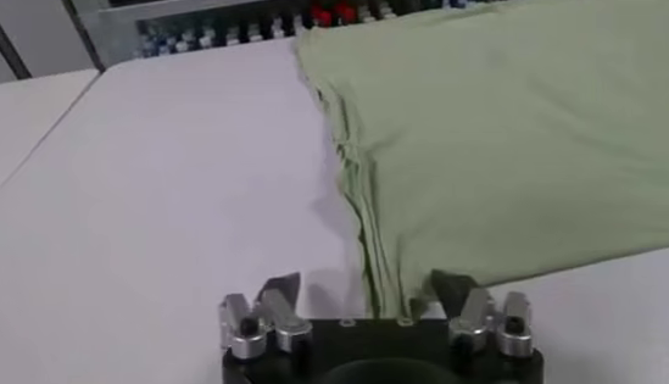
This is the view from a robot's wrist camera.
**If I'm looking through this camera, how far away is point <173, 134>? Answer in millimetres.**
The depth is 411 millimetres.

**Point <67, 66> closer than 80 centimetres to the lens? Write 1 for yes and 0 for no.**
0

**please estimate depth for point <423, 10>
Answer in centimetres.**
The depth is 118.1 centimetres.

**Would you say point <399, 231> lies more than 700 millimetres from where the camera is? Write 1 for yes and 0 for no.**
0

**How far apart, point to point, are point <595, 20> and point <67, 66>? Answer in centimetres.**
Estimated: 205.8 centimetres.

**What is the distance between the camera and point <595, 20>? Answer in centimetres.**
Estimated at 50.1 centimetres.

